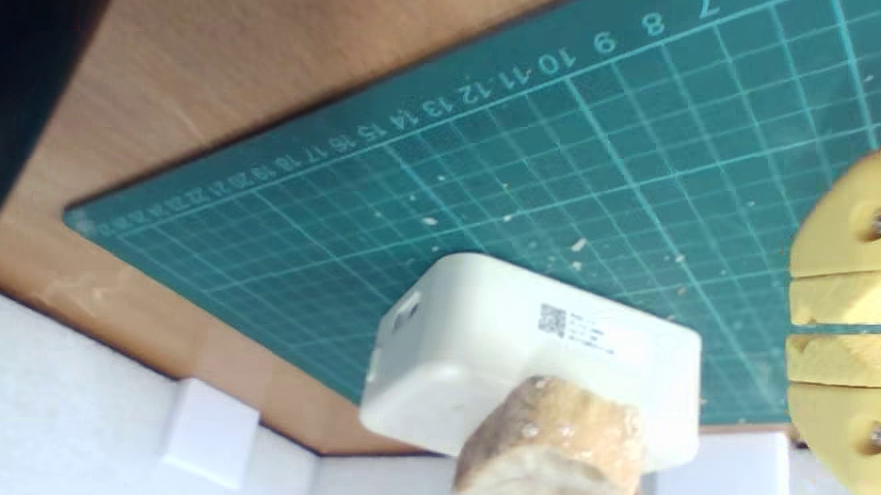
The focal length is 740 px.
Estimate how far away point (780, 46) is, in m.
0.210
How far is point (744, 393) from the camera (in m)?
0.414
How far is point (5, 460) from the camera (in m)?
0.487
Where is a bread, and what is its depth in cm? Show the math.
Pixel: (553, 453)
Edge pixels: (479, 426), (639, 482)
Apparent size = sqrt((639 - 479)^2 + (482 - 426)^2) = 170 px
Actual size ≈ 7.5 cm
Depth = focal length * actual size / apparent size = 740 * 7.5 / 170 = 32.6 cm
